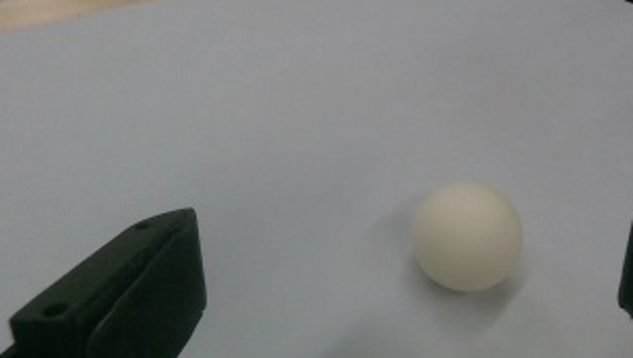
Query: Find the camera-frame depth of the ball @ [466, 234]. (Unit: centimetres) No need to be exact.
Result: 14 centimetres
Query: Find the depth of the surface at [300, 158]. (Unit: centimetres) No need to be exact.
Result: 22 centimetres
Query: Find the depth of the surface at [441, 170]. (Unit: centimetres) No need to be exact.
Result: 22 centimetres
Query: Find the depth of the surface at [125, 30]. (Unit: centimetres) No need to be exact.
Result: 30 centimetres
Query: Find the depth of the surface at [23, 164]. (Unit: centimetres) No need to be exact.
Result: 21 centimetres
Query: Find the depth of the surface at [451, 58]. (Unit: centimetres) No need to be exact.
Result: 30 centimetres
